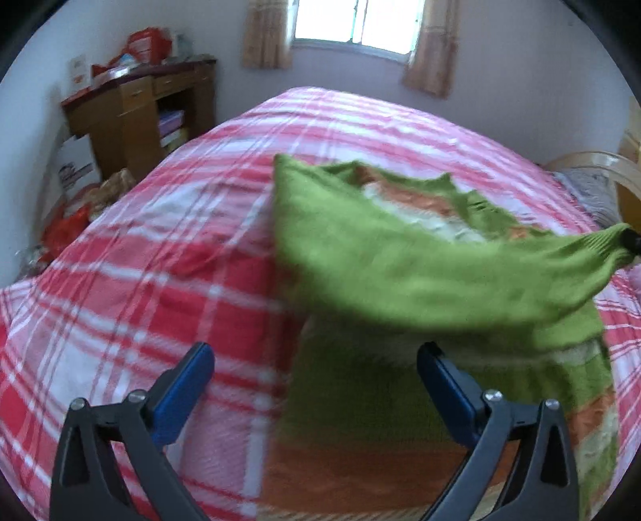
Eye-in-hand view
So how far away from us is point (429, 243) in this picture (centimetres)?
Roughly 15.3cm from the viewpoint.
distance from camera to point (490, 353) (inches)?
4.9in, roughly.
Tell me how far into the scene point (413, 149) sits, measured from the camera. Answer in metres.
Approximately 0.409m.
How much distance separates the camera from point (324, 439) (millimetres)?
85mm or so.
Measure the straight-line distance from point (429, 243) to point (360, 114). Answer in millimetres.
Close to 575mm.
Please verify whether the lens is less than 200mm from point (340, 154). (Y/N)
N.
